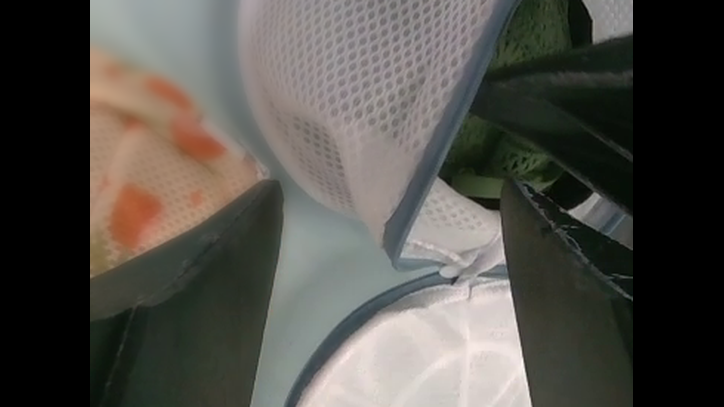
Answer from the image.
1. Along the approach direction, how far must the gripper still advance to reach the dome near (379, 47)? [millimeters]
59 millimetres
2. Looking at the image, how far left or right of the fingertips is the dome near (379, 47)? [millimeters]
Left by 4 millimetres
